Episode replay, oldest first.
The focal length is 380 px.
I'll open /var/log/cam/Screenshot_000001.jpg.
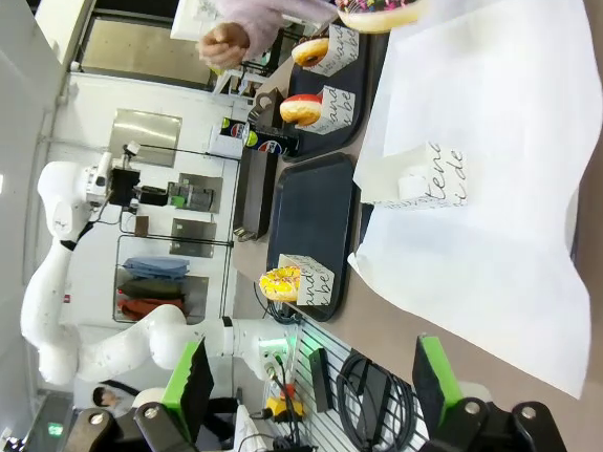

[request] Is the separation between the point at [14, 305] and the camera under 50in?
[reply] No.
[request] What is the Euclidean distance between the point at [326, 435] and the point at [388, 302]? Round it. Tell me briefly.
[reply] ~19in
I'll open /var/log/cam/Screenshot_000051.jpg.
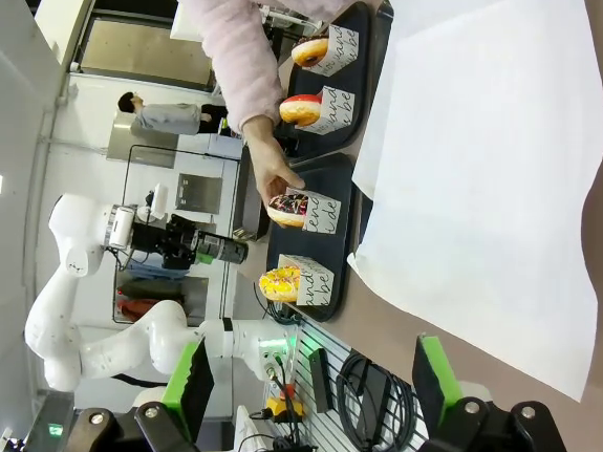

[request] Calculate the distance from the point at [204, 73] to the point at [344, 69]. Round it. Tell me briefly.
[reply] They're about 129in apart.
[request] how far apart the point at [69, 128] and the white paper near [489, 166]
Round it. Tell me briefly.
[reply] 148in or so.
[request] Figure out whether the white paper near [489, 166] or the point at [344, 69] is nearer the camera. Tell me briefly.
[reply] That's the white paper near [489, 166].
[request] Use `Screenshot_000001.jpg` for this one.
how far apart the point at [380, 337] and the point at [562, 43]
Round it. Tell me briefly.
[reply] roughly 15in
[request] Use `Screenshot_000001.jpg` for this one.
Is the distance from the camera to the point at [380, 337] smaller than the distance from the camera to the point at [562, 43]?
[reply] No.
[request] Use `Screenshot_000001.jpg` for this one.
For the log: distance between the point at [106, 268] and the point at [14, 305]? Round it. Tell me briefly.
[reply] Somewhere around 38in.
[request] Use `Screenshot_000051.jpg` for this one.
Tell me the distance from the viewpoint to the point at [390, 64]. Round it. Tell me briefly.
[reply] About 18in from the camera.
